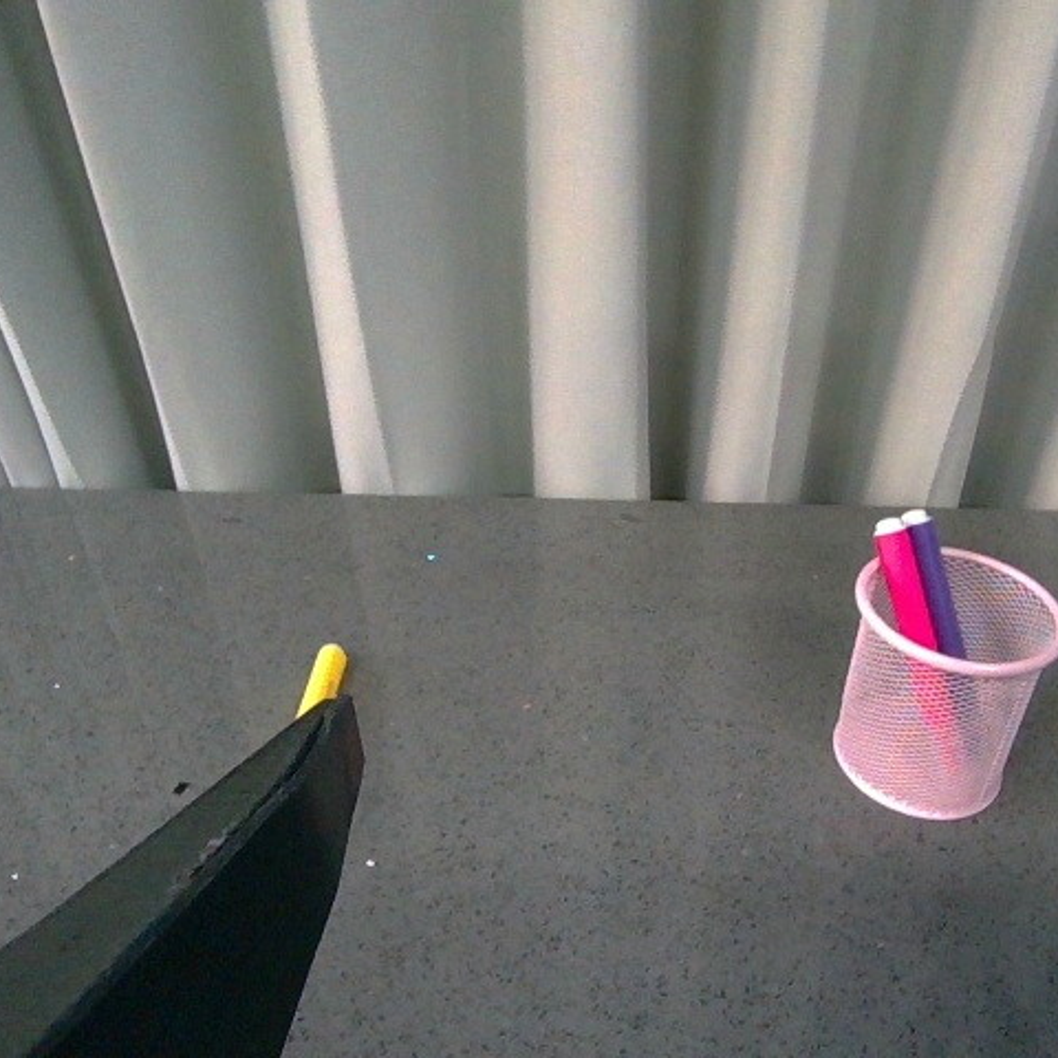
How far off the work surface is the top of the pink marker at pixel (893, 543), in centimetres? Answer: about 13.2 centimetres
